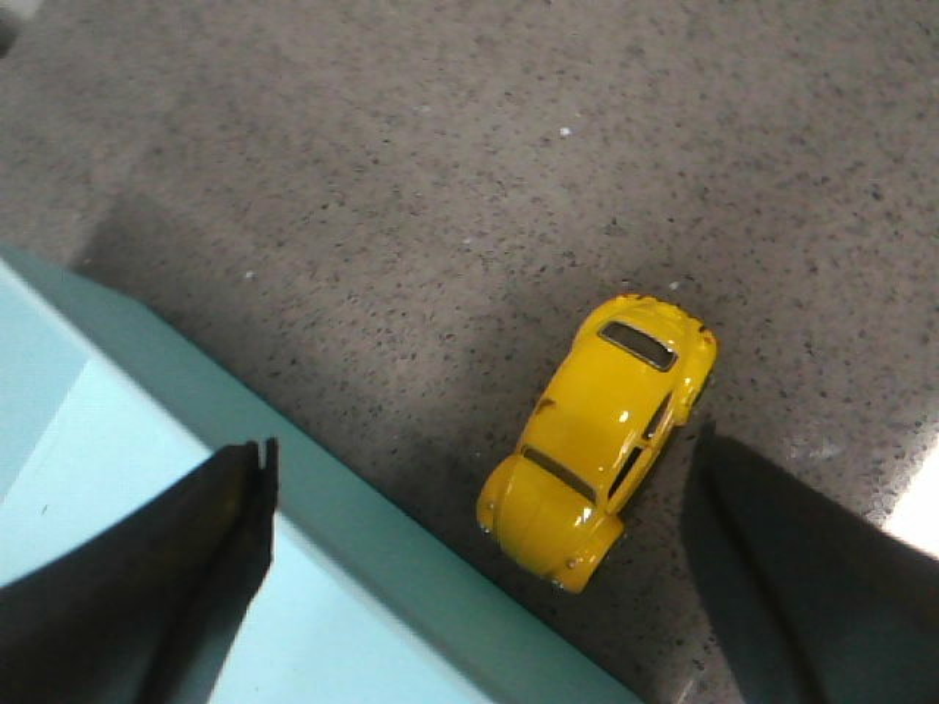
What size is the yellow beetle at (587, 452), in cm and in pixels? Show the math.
Physical size ≈ 10.3 cm
Opposite edges: (520, 563), (677, 306)
Apparent size = √((677 - 520)² + (563 - 306)²) = 301 px
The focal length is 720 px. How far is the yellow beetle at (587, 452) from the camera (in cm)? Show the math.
Distance from the camera = focal length × physical size / apparent size = 720 × 10.3 / 301 = 24.6 cm
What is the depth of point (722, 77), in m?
0.285
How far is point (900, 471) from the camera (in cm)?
23.3
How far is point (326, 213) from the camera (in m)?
0.340
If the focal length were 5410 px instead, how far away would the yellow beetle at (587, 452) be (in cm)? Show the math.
Distance from the camera = focal length × physical size / apparent size = 5410 × 10.3 / 301 = 185.1 cm
